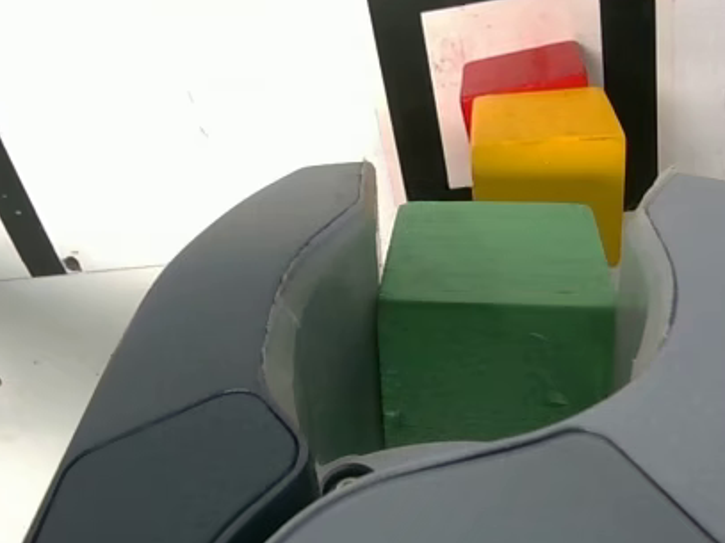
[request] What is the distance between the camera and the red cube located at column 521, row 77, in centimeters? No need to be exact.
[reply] 22
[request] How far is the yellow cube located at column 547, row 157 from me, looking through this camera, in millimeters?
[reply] 183
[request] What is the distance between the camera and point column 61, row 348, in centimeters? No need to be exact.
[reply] 36
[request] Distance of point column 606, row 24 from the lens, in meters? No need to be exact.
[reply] 0.23
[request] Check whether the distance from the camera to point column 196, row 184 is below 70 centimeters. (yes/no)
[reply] Yes
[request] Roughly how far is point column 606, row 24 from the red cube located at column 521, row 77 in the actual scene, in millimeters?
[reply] 43
